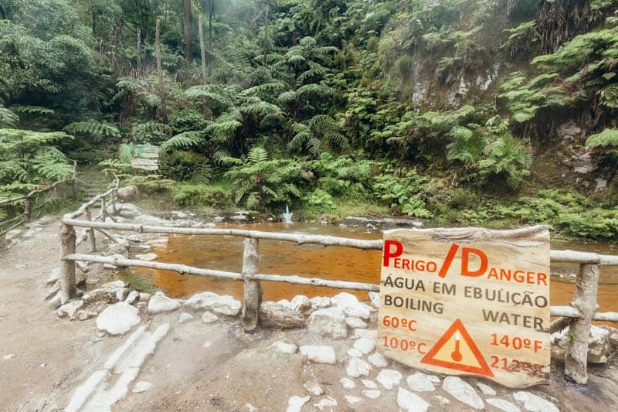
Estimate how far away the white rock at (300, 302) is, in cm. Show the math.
Endpoints: (289, 304), (310, 304)
Physical size: about 21.3 cm
Size in the image = 310 - 289 = 21 px
Focal length: about 270 px
Distance from the camera = focal length * physical size / size in the image = 270 * 21.3 / 21 = 273.9 cm
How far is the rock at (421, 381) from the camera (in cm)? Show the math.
Endpoints: (407, 384), (434, 384)
Physical size: about 17.2 cm
Size in the image = 434 - 407 = 27 px
Distance from the camera = focal length * physical size / size in the image = 270 * 17.2 / 27 = 172.0 cm
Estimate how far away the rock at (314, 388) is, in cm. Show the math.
Endpoints: (303, 388), (322, 388)
Physical size: about 11.9 cm
Size in the image = 322 - 303 = 19 px
Distance from the camera = focal length * physical size / size in the image = 270 * 11.9 / 19 = 169.1 cm
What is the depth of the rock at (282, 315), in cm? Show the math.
Endpoints: (259, 314), (304, 319)
Physical size: about 39.9 cm
Size in the image = sqrt((304 - 259)^2 + (319 - 314)^2) = 45 px
Distance from the camera = focal length * physical size / size in the image = 270 * 39.9 / 45 = 239.4 cm
